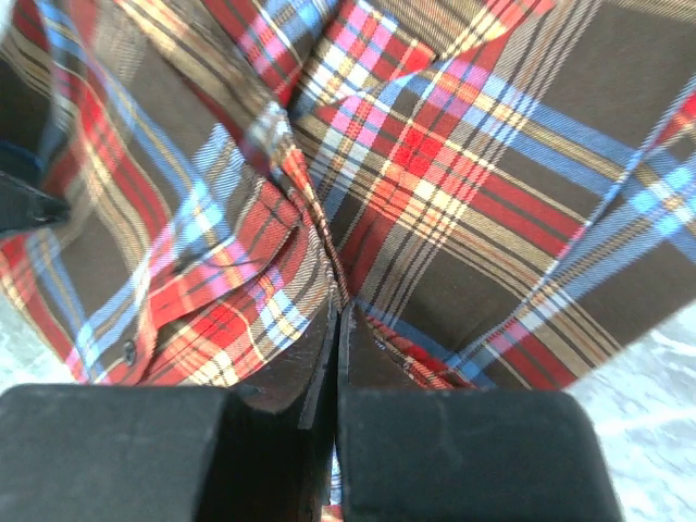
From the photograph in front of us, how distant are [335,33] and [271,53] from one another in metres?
0.028

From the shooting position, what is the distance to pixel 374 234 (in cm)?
19.1

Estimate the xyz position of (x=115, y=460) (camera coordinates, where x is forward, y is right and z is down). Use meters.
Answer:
(0.030, -0.017, 0.014)

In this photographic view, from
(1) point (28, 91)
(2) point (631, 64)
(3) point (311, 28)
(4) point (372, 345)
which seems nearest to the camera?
(4) point (372, 345)

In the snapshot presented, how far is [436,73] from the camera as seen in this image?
0.542 feet

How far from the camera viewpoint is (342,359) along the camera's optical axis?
0.304 ft

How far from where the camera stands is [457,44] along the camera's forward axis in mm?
166

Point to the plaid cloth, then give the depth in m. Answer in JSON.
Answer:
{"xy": [489, 163], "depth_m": 0.172}

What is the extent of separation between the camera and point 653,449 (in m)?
0.197

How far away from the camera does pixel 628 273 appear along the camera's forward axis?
171 millimetres

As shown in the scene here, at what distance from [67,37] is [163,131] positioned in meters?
0.068

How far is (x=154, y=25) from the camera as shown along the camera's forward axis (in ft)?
0.526

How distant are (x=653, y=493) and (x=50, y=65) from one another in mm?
358

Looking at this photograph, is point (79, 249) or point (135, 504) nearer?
point (135, 504)

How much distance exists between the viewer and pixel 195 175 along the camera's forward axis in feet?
0.570

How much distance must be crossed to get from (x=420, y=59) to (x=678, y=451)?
8.26 inches

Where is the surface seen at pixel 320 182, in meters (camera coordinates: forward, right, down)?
(0.191, -0.016, -0.034)

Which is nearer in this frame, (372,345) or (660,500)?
(372,345)
